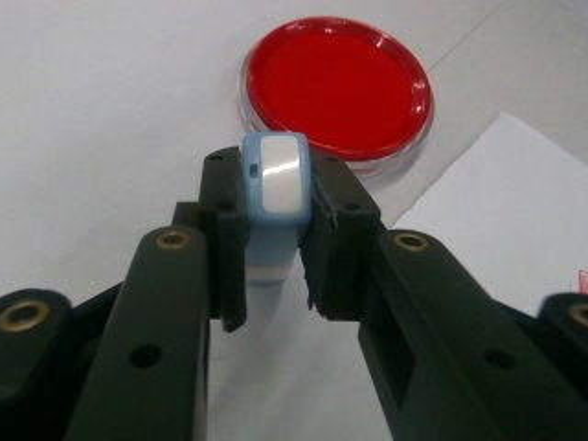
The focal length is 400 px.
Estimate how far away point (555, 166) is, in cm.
16.7
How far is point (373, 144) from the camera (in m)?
0.15
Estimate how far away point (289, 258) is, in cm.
10.9
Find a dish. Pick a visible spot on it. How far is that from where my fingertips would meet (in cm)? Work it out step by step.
Where the fingertips would meet: at (260, 203), depth ≈ 10.8 cm
Dish: at (337, 83), depth ≈ 16.2 cm
Forward = object depth − fingertip depth = 16.2 − 10.8 = 5.4 cm
Right of the fingertips ≈ 3.4 cm
Down from the fingertips ≈ -5.1 cm
Distance = √(forward² + right² + down²) = √(5.4² + 3.4² + (-5.1)²) = 8.2 cm
